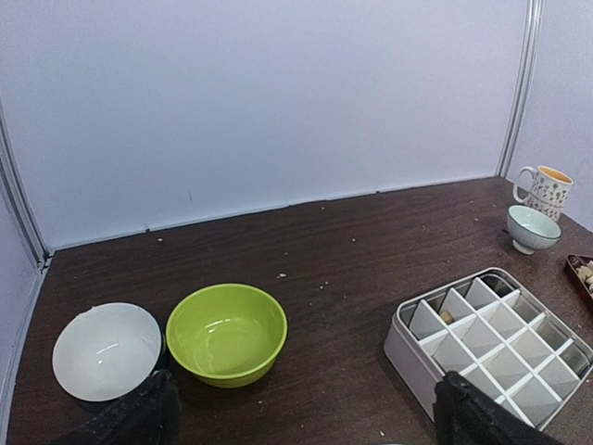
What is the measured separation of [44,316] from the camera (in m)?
0.304

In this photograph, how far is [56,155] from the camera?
385 millimetres

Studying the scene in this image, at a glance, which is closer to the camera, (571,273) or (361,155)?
(571,273)

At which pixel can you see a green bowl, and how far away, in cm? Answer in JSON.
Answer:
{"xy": [227, 332], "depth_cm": 31.1}

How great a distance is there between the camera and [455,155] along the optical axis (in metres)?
0.727

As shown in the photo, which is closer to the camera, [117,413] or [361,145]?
[117,413]

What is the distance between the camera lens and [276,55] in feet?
1.498

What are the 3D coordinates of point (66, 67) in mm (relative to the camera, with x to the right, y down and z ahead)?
(-359, -247, 329)

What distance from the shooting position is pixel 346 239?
19.21 inches

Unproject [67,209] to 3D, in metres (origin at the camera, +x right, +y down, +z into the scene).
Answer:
(-0.413, -0.039, 0.434)

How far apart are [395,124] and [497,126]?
15.32 inches

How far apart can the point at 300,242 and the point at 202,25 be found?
37.3 centimetres

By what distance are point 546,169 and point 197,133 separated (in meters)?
0.710

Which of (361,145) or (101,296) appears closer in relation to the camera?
(101,296)

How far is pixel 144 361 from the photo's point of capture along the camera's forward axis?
260 millimetres

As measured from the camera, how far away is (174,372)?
0.274 m

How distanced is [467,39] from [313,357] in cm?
73.3

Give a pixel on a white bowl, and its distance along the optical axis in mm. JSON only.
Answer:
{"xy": [106, 349], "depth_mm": 258}

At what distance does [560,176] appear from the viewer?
52.3 centimetres
